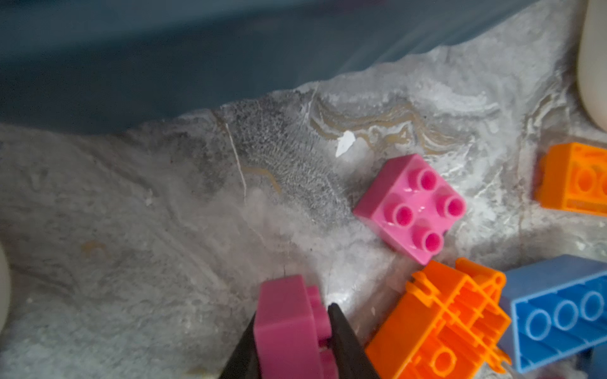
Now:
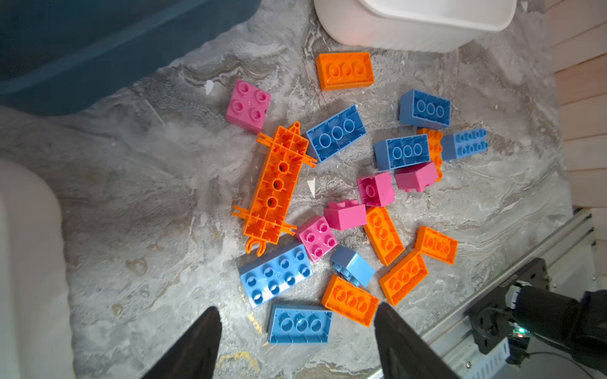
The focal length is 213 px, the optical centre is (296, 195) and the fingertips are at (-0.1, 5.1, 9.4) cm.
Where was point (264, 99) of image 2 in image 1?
[457, 214]
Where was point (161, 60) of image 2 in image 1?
[290, 79]
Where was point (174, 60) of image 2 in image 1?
[308, 82]
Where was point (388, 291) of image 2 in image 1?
out of view
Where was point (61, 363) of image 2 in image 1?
out of view
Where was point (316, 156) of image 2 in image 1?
[513, 354]
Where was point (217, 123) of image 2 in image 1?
[335, 213]
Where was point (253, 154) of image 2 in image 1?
[376, 285]
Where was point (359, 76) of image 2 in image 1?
out of view
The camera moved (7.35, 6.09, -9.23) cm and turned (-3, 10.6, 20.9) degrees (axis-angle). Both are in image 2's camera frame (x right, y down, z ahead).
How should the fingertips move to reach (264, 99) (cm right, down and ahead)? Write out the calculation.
Match in image 1: (457, 214)
Lens distortion: small
Corrected for the turn = (457, 214) rotated by (3, -10.6, -20.9) degrees = (398, 156)
Shift in x = 398 - 264 = 134 px
Pixels from centre = 398 - 296 = 102 px
Depth = (focal length * move right - pixels from centre * move ahead) / shift = (213 * 7.35 - 102 * (-9.23)) / 134 = (1565.55 - (-941.46)) / 134 = 2507.01 / 134 = 18.7 cm
Right of the camera ≈ -2.8 cm
Down from the camera ≈ -7.9 cm
From the fingertips = (right, down, depth) - fingertips = (-2.8, -7.9, 18.7) - (-0.1, 5.1, 9.4) = (-2.7, -13.0, 9.3) cm
Would closing now pinch that exact spot? no
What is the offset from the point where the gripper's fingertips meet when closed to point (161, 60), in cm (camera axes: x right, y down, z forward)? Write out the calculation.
Match in image 1: (290, 79)
Lens distortion: small
Corrected for the turn = (290, 79) rotated by (3, -10.6, -20.9) degrees = (203, 77)
Shift in x = 203 - 161 = 42 px
Pixels from centre = 203 - 296 = -93 px
Depth = (focal length * move right - pixels from centre * move ahead) / shift = (213 * 7.35 - (-93) * (-9.23)) / 42 = (1565.55 - 858.39) / 42 = 707.16 / 42 = 16.8 cm
Right of the camera ≈ -10.8 cm
Down from the camera ≈ -10.0 cm
From the fingertips = (right, down, depth) - fingertips = (-10.8, -10.0, 16.8) - (-0.1, 5.1, 9.4) = (-10.7, -15.1, 7.4) cm
Would closing now pinch that exact spot? no
